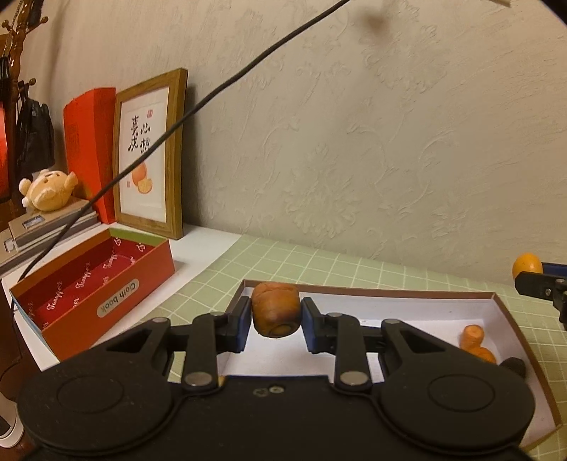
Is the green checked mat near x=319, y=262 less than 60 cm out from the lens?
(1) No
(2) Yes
2
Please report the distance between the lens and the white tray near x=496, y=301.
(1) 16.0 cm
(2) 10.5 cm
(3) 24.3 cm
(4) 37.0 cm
3
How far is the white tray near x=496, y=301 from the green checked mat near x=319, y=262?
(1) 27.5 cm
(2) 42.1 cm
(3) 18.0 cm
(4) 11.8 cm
1
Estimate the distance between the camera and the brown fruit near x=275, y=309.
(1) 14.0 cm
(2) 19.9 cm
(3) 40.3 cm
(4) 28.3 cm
1
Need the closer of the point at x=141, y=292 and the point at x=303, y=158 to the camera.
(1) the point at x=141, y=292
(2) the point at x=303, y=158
1
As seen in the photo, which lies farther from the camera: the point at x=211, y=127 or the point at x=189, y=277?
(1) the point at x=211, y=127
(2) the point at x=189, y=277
1
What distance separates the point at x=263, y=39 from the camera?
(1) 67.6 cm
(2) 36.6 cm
2
